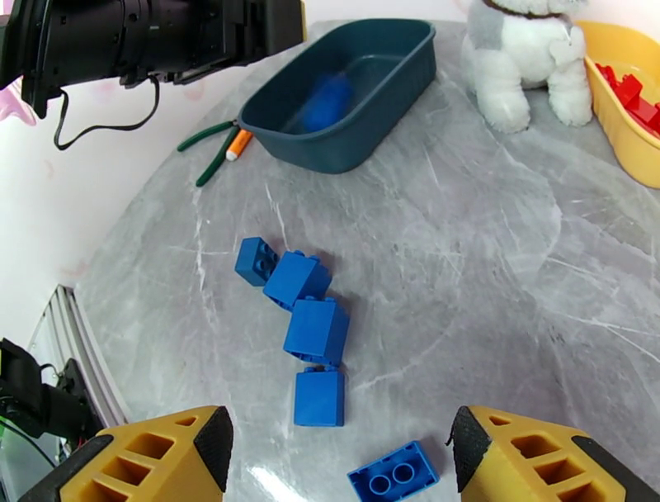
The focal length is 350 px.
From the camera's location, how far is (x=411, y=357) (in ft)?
0.751

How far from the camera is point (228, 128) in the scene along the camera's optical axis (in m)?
0.481

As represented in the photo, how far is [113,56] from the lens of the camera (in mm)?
133

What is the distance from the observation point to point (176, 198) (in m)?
0.436

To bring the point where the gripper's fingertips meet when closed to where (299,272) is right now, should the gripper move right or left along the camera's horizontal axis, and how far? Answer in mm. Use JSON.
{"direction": "left", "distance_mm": 31}

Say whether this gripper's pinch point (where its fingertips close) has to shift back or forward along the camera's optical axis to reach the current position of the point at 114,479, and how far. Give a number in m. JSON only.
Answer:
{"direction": "back", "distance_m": 0.044}

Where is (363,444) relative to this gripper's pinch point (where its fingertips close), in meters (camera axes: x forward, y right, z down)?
(0.118, 0.015, 0.080)

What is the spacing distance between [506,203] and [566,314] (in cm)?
10.5

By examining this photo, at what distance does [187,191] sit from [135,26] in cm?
31.9

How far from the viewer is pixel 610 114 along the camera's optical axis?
21.4 centimetres

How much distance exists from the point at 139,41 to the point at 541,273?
0.303m

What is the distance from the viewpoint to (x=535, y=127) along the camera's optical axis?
28.7 cm

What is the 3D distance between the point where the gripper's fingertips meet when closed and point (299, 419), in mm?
145

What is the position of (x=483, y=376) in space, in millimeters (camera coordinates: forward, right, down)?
(204, 96, 81)

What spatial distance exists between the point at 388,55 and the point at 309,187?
237 mm

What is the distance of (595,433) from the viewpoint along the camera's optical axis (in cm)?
15.0

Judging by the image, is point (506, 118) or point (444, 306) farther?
point (506, 118)

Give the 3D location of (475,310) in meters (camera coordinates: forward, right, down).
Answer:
(0.228, 0.096, 0.040)

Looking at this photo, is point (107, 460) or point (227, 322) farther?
point (227, 322)

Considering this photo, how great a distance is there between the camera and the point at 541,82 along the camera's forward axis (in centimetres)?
27.5

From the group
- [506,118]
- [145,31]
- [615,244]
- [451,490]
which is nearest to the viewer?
[145,31]

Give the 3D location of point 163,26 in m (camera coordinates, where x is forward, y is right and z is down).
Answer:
(0.147, -0.101, -0.131)

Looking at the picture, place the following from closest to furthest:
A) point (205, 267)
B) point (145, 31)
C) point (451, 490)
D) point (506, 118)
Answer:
point (145, 31) → point (451, 490) → point (506, 118) → point (205, 267)

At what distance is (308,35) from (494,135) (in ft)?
1.558

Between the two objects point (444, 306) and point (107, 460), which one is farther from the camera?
point (444, 306)

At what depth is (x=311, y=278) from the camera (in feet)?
0.847

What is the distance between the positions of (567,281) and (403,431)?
157 millimetres
